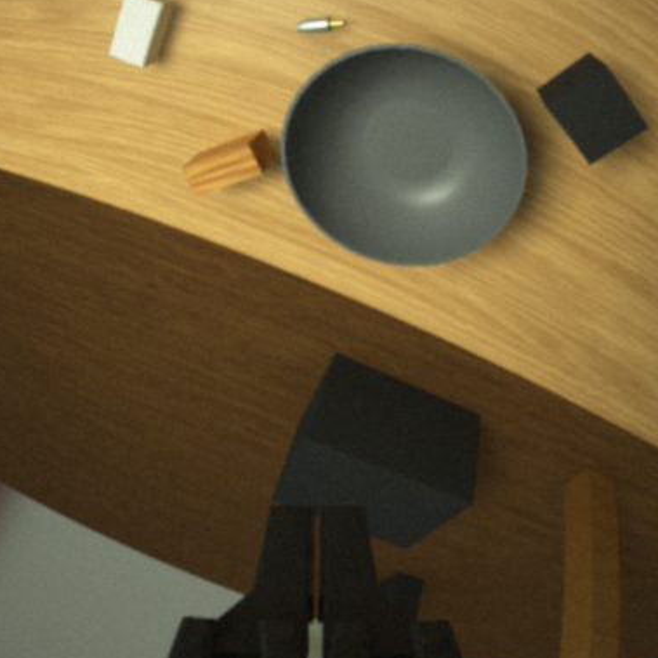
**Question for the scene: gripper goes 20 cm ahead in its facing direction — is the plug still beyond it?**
yes

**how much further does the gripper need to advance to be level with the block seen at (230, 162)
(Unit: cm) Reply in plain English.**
About 30.5 cm.

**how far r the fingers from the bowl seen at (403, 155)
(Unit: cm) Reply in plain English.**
I estimate 30.8 cm.

